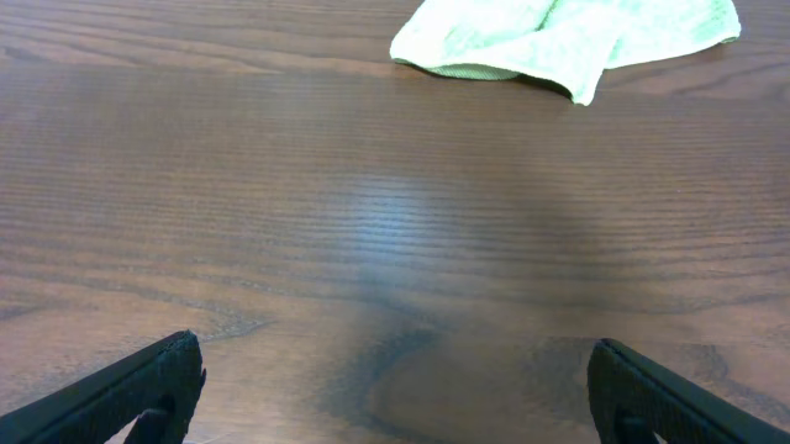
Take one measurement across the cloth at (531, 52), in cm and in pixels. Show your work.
Real size ≈ 23.5 cm
Edge pixels: (390, 52), (694, 52)
Apparent size = 694 - 390 = 304 px
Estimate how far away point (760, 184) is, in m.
0.243
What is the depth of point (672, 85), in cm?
28.7
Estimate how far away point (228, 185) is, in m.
0.235
